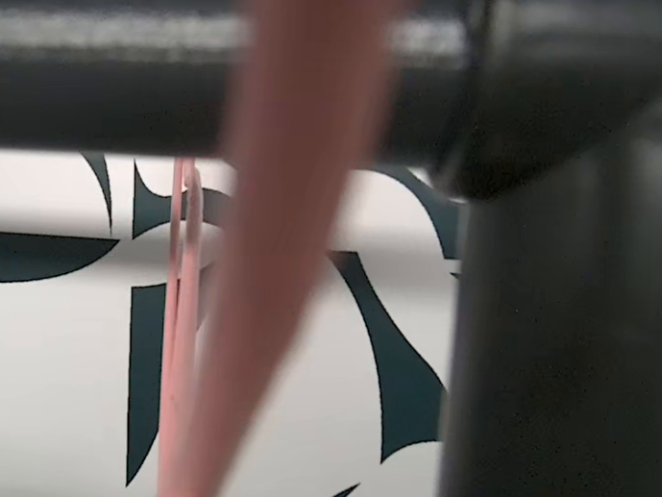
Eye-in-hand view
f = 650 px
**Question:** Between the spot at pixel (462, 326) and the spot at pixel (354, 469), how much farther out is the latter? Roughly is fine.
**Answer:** 29 cm.

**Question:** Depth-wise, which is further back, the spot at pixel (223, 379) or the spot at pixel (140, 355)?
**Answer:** The spot at pixel (140, 355).

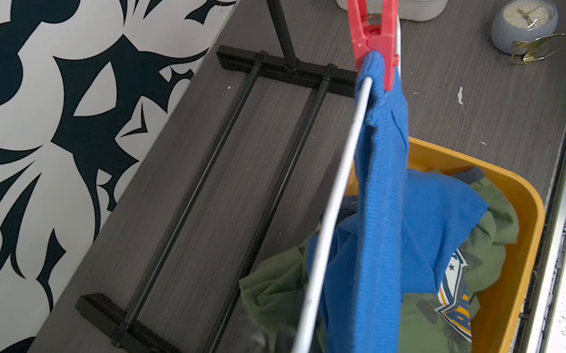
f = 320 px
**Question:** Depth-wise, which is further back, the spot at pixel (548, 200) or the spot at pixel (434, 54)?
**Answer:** The spot at pixel (434, 54).

